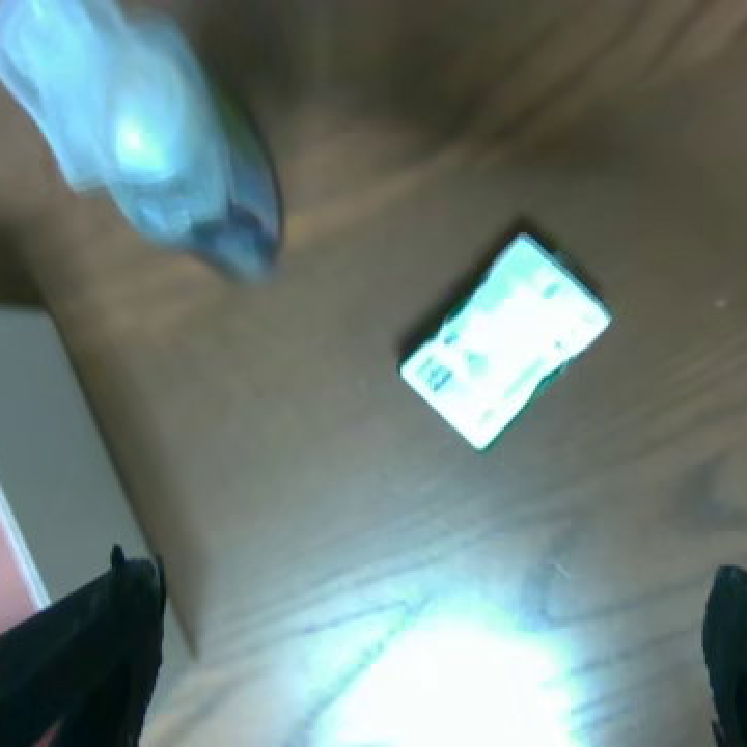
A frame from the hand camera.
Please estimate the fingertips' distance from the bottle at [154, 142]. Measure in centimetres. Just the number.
17.4
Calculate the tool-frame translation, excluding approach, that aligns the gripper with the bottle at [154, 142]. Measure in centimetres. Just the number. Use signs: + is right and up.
[-8.6, 5.0]
